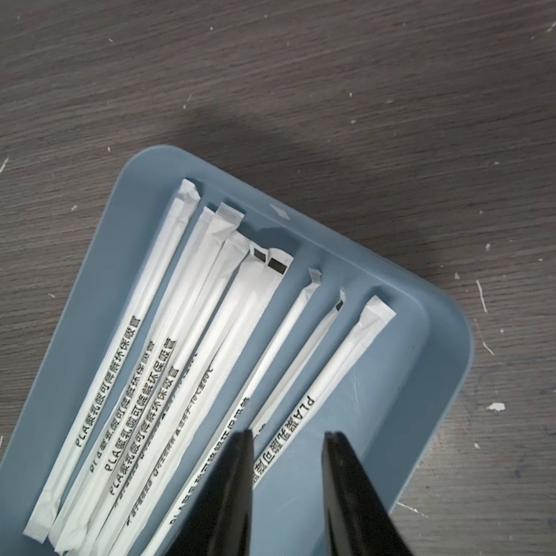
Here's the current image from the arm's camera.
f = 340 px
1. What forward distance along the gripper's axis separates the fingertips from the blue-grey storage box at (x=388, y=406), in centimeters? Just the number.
7.2
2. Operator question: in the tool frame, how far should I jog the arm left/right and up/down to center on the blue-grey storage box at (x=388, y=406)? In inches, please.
1.9 right and 2.7 down
